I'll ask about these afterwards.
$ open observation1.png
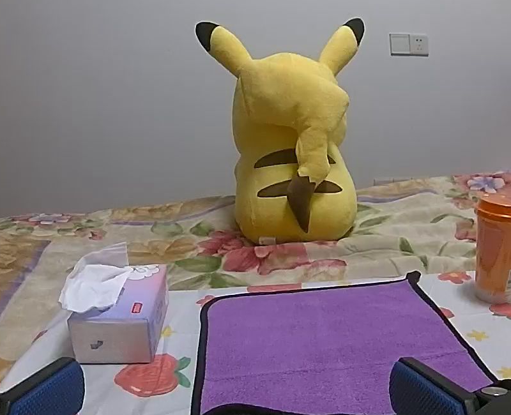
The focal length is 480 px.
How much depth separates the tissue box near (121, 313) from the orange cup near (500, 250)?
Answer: roughly 7.6 cm
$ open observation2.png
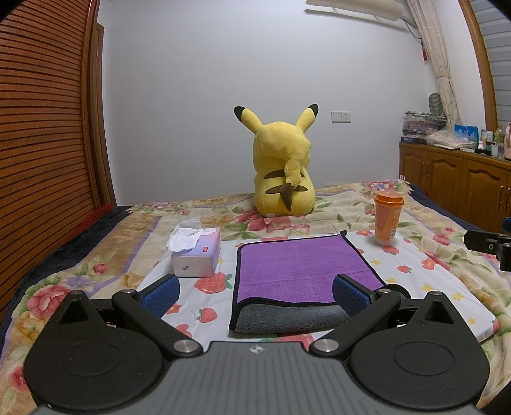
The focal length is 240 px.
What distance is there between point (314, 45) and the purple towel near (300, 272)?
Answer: roughly 187.8 cm
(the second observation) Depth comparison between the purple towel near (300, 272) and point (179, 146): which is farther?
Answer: point (179, 146)
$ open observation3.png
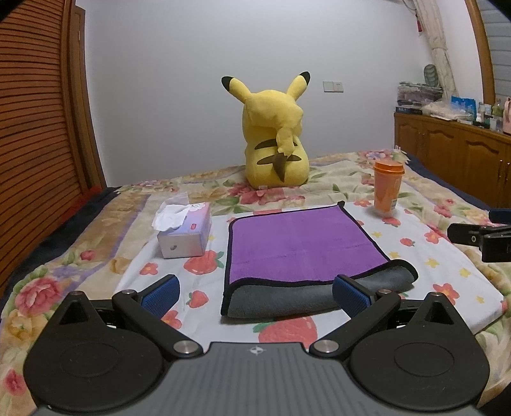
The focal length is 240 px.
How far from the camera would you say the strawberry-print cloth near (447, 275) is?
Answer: roughly 32.0 cm
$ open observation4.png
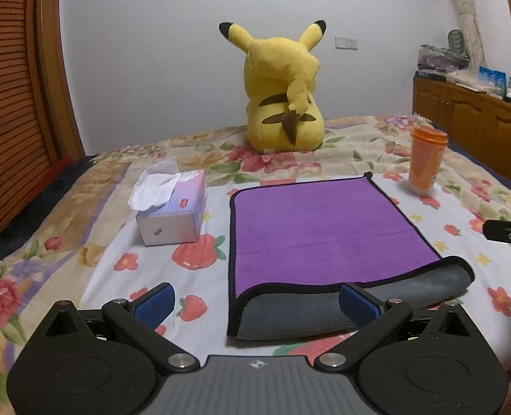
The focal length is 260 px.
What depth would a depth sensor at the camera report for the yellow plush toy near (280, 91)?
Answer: roughly 66.8 cm
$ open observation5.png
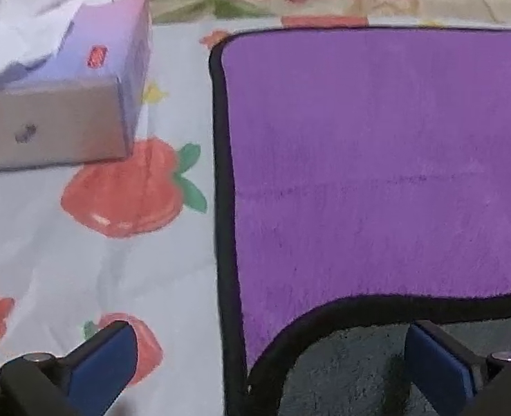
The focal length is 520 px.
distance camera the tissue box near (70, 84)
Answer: roughly 25.5 cm
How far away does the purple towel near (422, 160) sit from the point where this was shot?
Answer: roughly 28.1 cm
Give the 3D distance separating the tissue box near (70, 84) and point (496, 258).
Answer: roughly 23.4 cm
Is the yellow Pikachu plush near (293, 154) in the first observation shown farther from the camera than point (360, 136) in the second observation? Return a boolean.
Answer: false
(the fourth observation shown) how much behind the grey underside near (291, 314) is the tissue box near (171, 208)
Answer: roughly 13.7 cm
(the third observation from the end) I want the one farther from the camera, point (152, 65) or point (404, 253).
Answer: point (152, 65)
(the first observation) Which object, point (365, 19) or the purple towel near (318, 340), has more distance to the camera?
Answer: point (365, 19)
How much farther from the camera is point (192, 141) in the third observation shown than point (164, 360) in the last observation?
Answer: 150.2 cm
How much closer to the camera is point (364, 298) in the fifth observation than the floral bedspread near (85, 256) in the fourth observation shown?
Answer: 22.5 cm
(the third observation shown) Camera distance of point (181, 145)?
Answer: roughly 170.5 cm
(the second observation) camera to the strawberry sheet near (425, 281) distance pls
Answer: roughly 40.0 cm
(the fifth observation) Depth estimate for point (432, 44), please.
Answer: roughly 38.9 cm
